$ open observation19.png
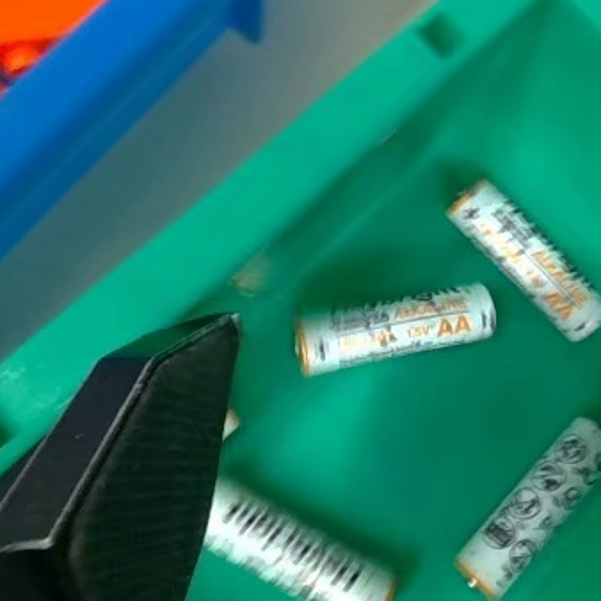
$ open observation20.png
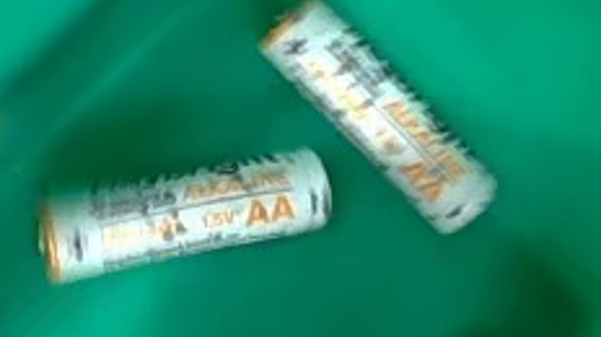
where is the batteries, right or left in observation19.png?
Right
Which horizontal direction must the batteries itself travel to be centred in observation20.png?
Right
